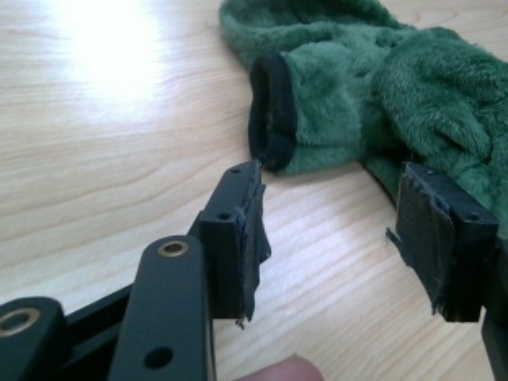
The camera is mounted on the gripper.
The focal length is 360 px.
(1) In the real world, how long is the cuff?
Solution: 5.3 centimetres.
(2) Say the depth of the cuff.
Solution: 15.4 centimetres.
